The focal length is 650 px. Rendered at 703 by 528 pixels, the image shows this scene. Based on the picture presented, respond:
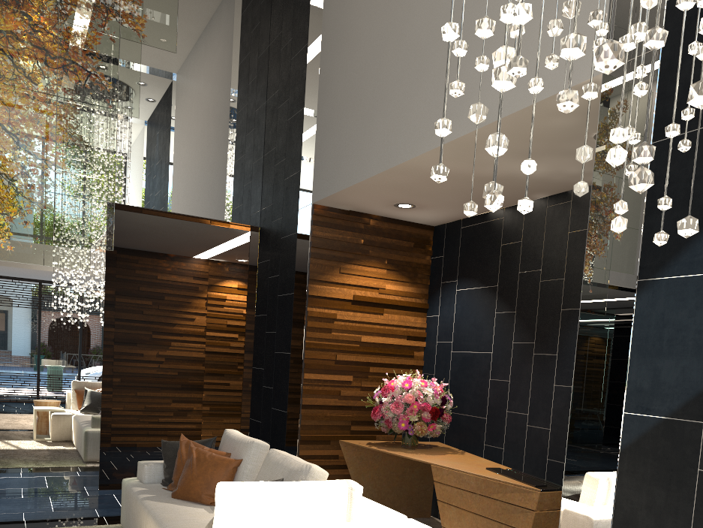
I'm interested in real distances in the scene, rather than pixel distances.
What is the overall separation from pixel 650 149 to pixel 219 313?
29.9ft

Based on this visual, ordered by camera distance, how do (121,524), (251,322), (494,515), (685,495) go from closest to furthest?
(685,495) < (494,515) < (121,524) < (251,322)

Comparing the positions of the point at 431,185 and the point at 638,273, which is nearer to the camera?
the point at 638,273

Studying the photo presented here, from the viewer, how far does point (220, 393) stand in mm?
9709

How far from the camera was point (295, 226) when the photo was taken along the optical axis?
6.28 metres

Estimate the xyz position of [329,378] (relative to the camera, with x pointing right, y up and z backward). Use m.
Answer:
(-0.20, -1.03, -5.88)

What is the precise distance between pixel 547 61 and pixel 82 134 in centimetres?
464

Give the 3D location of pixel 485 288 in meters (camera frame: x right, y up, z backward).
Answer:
(1.16, -0.21, -5.70)

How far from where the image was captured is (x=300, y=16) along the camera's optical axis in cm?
673

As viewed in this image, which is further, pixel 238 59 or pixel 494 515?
pixel 238 59

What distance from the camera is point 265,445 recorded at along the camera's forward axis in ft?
13.9

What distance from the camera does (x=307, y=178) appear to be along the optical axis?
6.14 m

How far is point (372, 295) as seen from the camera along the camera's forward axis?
6.18 metres

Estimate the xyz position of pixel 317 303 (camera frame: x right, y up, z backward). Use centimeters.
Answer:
(-30, -36, -591)

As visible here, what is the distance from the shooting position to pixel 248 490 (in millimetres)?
2704

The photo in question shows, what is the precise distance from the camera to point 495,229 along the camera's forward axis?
5712mm

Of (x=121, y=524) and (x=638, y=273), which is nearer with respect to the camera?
(x=638, y=273)

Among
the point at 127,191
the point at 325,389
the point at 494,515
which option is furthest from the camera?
the point at 127,191

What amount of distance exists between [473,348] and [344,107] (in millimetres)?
2253

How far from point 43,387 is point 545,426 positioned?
4561 mm

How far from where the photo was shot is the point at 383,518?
3006 millimetres

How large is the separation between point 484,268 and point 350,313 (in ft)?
4.16

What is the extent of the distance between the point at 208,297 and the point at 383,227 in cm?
436
